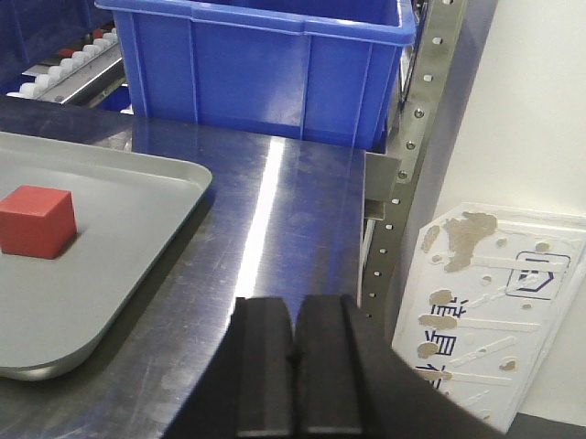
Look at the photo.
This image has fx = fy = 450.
- Which sits further from the lens, pixel [144, 123] or pixel [193, 179]?
- pixel [144, 123]
- Tell me the distance from the viewpoint to pixel [20, 143]. Measure in m. Round it.
- approximately 0.44 m
- How far would I have to move to get from pixel [243, 333] to pixel [20, 143] in a straight line? Measure in m. Round it.
- approximately 0.43 m
